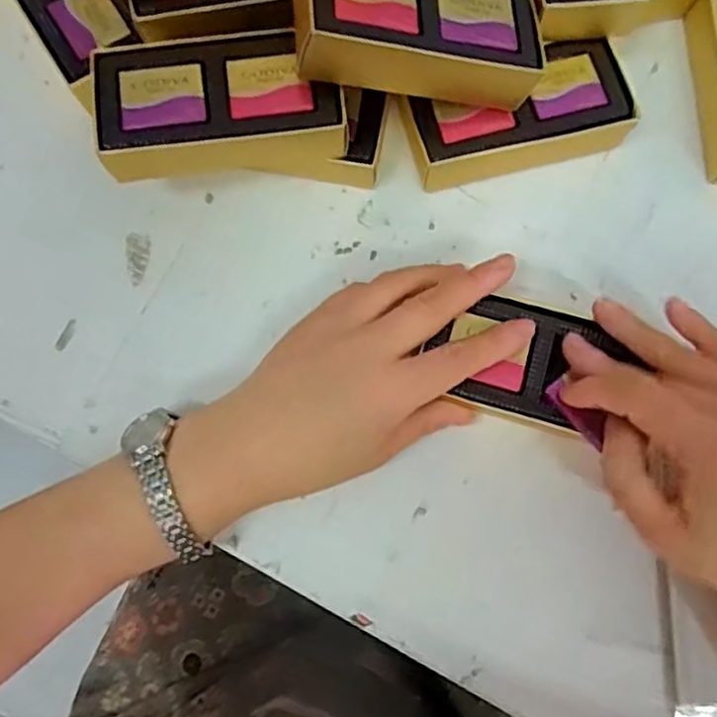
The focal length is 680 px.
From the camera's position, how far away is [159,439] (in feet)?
1.005

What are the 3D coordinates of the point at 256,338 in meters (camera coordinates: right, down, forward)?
(-0.053, -0.011, 0.355)

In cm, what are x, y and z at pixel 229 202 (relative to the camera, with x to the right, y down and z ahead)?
(-6.9, -8.6, 36.7)

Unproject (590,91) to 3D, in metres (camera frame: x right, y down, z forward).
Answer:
(0.122, -0.140, 0.345)

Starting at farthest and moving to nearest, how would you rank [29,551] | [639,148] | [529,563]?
[639,148] > [529,563] > [29,551]

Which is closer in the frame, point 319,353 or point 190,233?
point 319,353

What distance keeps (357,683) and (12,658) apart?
0.791 ft

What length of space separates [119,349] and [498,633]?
0.778 ft

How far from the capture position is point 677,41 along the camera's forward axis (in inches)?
15.16

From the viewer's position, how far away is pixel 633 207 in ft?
1.202

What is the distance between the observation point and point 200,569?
0.530 m

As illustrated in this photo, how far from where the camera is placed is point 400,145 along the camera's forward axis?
1.215 feet

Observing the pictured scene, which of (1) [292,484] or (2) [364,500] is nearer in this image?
(1) [292,484]

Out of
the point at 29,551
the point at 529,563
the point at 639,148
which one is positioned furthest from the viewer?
the point at 639,148

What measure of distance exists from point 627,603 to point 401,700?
0.687 ft

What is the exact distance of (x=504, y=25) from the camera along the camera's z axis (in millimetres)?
310

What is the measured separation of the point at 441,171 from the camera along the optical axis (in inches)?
13.51

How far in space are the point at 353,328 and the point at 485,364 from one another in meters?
0.063

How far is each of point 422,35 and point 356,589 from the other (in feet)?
0.851

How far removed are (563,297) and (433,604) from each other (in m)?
0.170

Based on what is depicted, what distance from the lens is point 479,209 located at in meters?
0.367

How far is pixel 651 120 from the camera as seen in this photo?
1.224ft

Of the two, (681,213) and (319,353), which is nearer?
(319,353)
